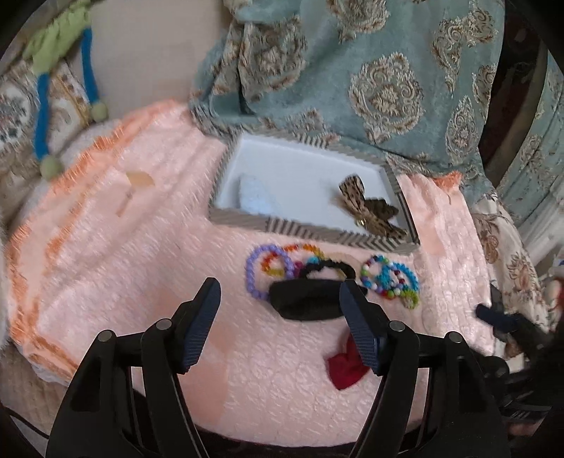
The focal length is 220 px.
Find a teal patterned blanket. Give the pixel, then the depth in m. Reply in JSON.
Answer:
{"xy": [370, 78], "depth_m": 0.394}

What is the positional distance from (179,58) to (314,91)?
0.370 m

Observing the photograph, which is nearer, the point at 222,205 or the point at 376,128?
the point at 222,205

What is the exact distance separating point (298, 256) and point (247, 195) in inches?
4.20

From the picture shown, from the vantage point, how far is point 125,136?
38.3 centimetres

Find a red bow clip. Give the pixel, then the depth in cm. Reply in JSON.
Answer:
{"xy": [345, 366], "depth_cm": 19.2}

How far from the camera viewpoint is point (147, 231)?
229 millimetres

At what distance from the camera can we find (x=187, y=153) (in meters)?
0.373

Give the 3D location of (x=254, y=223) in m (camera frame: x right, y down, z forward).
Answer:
(-0.032, -0.010, 0.286)

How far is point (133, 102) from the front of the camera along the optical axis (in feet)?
1.527

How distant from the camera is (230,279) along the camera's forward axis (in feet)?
0.811

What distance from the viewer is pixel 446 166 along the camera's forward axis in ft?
1.698

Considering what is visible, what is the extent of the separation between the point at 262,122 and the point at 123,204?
0.345 meters

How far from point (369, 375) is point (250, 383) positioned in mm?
138

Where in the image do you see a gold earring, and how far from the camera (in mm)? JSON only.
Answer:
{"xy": [136, 185], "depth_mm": 310}

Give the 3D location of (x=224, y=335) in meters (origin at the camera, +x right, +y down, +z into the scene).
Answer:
(-0.058, 0.111, 0.206)

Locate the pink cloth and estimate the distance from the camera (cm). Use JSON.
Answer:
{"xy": [123, 247], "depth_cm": 20.9}

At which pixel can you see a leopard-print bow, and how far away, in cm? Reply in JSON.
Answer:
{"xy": [367, 208], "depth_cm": 34.1}

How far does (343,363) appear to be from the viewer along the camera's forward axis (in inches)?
7.64

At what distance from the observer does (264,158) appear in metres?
0.397

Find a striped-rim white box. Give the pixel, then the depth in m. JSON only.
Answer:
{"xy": [243, 217], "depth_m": 0.278}

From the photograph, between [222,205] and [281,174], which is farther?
[281,174]

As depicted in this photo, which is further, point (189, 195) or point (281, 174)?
point (281, 174)
